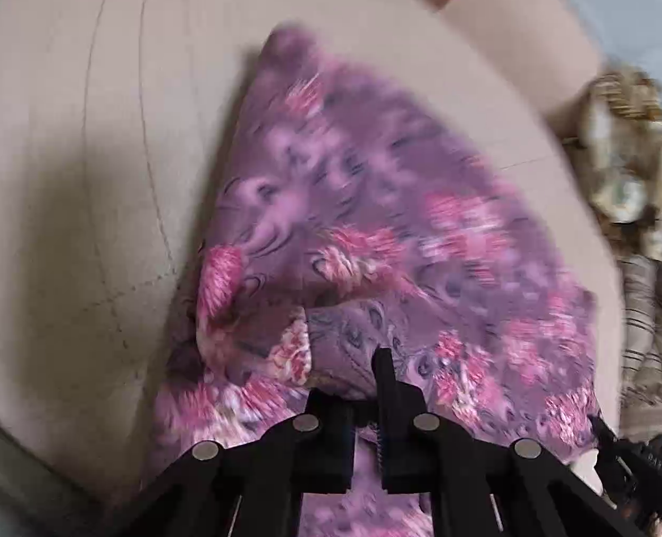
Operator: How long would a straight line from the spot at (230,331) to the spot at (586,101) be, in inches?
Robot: Best guess: 27.2 inches.
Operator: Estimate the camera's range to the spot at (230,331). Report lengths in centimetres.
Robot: Its depth is about 10.5 centimetres.
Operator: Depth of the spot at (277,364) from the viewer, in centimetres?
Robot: Roughly 9.3 centimetres.
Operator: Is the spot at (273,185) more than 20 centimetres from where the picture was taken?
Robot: No
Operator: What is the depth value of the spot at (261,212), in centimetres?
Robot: Its depth is about 13.0 centimetres.
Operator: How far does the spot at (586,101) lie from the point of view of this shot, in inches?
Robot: The spot at (586,101) sits about 16.2 inches away.
